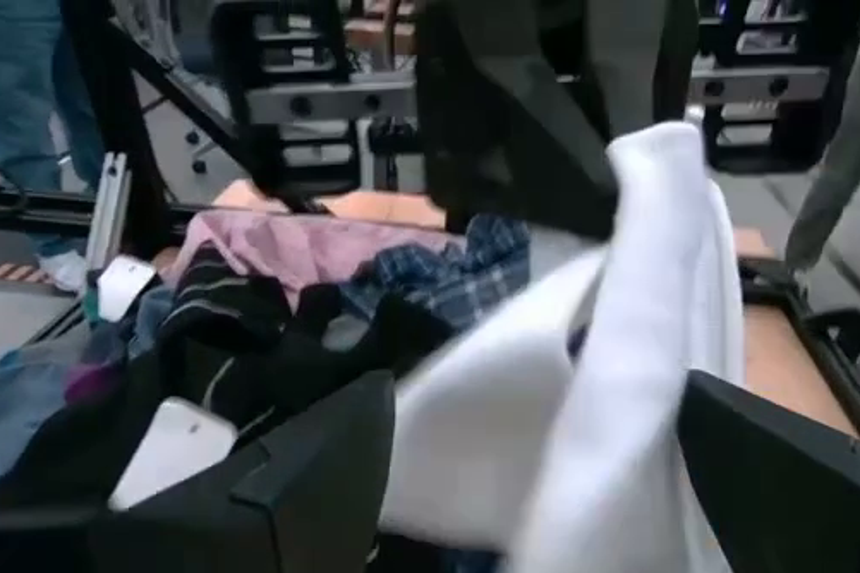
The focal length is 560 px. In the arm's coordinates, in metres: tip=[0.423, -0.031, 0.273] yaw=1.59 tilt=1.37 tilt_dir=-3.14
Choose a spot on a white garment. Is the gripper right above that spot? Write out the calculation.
White garment: at (625, 326)
Spot straight below the gripper: (539, 403)
Gap right in the image ≈ 0.013 m
Gap up in the image ≈ 0.000 m
Image right, in the arm's axes = (cos(yaw), sin(yaw)) = (cos(1.59), sin(1.59)) = (-0.019, 1.000)
Image up, in the arm's axes = (-sin(yaw), cos(yaw)) = (-1.000, -0.019)
Move = gap right · image right + gap up · image up = 0.013 · (-0.019, 1.000) + 0.000 · (-1.000, -0.019) = (0.000, 0.013) m
Goal = tip + move = (0.423, -0.031) + (0.000, 0.013) = (0.423, -0.018) m
Length of the move = √(0.000² + 0.013²) = 0.013 m
Lined up (within 0.02 m)? 0.013 < 0.02, so yes
